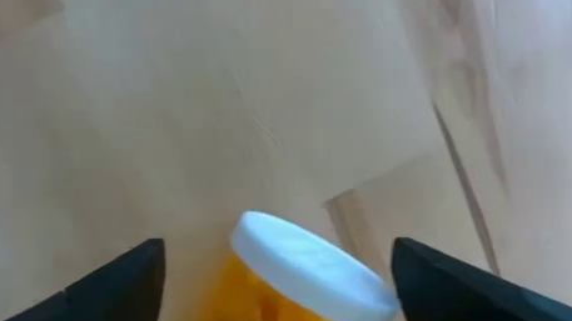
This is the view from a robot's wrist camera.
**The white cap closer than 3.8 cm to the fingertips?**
Yes.

